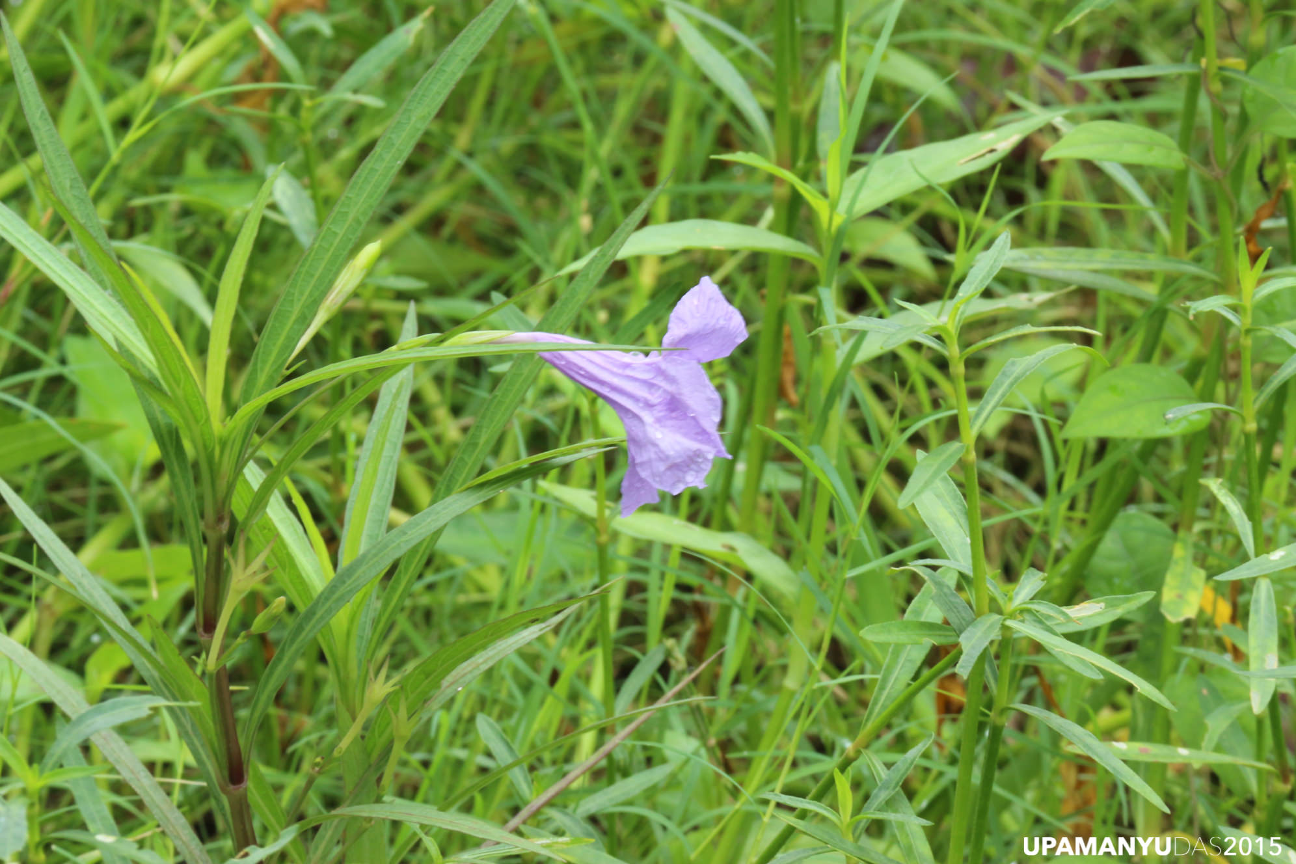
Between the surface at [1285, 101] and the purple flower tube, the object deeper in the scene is the surface at [1285, 101].
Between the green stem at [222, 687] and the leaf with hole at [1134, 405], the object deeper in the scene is the leaf with hole.
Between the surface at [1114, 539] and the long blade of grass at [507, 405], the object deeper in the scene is the surface at [1114, 539].
